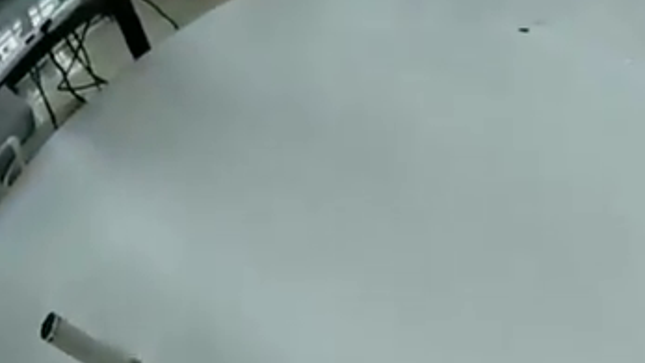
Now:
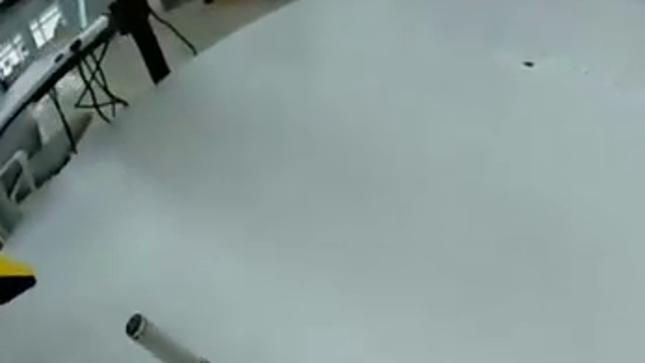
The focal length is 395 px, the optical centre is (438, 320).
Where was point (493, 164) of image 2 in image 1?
[482, 136]
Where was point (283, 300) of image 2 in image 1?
[224, 293]
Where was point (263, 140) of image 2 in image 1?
[229, 114]
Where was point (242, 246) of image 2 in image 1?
[190, 230]
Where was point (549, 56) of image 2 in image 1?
[554, 32]
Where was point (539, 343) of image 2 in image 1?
[528, 355]
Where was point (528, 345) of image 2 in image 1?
[514, 357]
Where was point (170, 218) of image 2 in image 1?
[126, 201]
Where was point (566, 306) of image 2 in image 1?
[563, 307]
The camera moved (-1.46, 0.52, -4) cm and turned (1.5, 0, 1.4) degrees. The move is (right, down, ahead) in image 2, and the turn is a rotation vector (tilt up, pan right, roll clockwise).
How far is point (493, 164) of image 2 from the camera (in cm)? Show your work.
In image 1: (482, 136)
Lens distortion: too large to triangulate
Depth ~ 25.1 cm
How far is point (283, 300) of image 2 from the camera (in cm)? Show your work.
In image 1: (224, 293)
Lens distortion: too large to triangulate
Depth ~ 20.4 cm
